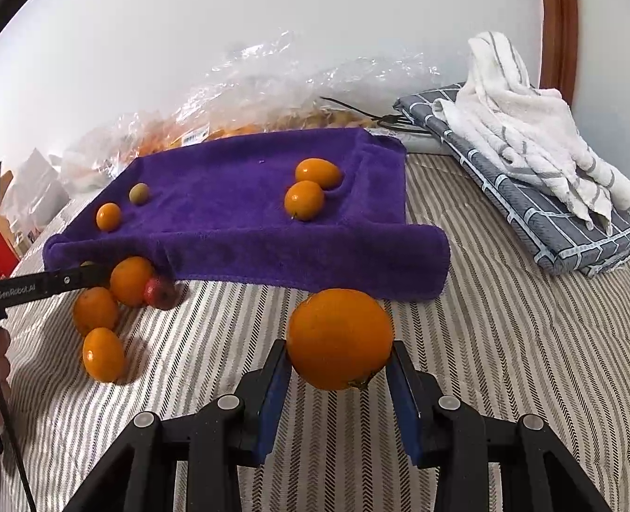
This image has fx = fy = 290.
viewer distance to the round orange located at column 340, row 338: 3.7 in
viewer distance to the striped bed cover located at column 521, row 354: 5.0 in
viewer distance to the spot at pixel column 537, row 360: 4.8 in
viewer distance to the spot at pixel column 131, row 104: 17.9 in
viewer distance to the spot at pixel column 426, row 121: 11.4 in
viewer distance to the spot at pixel column 524, row 387: 4.4 in
farther one between the spot at pixel column 392, row 120 and the spot at pixel column 210, row 301: The spot at pixel column 392, row 120
